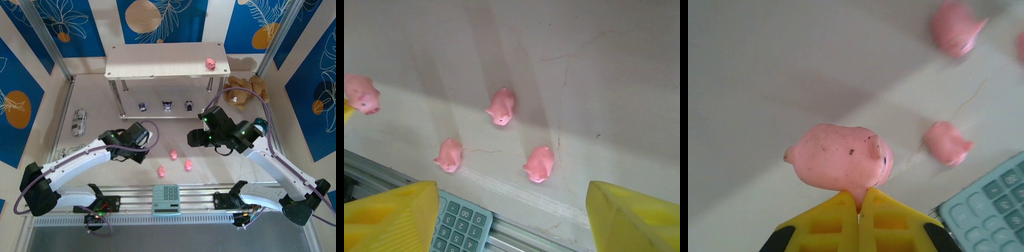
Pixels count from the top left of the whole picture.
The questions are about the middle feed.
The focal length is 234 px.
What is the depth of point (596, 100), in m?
0.283
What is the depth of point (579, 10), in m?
0.293
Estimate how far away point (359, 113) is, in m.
0.408
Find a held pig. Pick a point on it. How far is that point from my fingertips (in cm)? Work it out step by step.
Where the fingertips would meet: pixel (513, 192), depth ≈ 9.4 cm
Held pig: pixel (362, 93), depth ≈ 24.9 cm
Ahead = object depth − fingertip depth = 24.9 − 9.4 = 15.5 cm
Right of the fingertips ≈ -16.0 cm
Down from the fingertips ≈ -5.1 cm
Total distance = √(ahead² + right² + down²) = √(15.5² + (-16.0)² + (-5.1)²) = 22.9 cm
